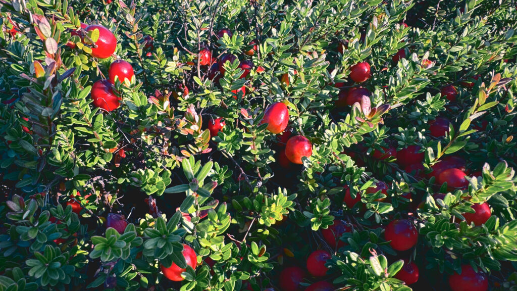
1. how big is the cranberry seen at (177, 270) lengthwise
around 17 millimeters
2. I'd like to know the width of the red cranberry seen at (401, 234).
around 16 millimeters
